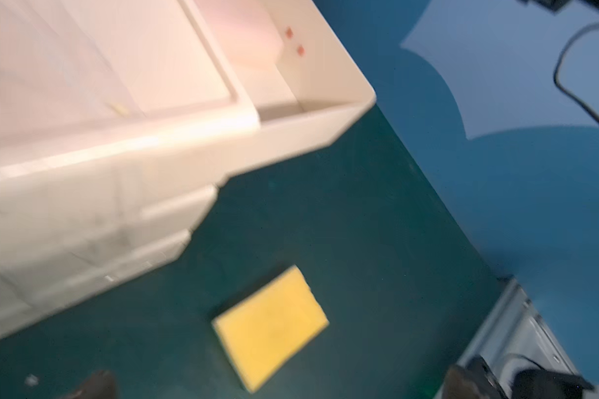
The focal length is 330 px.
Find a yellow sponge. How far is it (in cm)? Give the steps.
Position in the image: (269, 326)
Edges: (229, 358), (315, 300)
Apparent span = √((315 - 229)² + (358 - 300)²) = 104 px
Actual span ≈ 11.0 cm
Depth = focal length × actual span / apparent span = 330 × 11.0 / 104 = 34.9 cm
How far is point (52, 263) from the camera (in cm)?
18.9
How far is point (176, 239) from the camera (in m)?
0.278
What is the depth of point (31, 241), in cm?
15.2
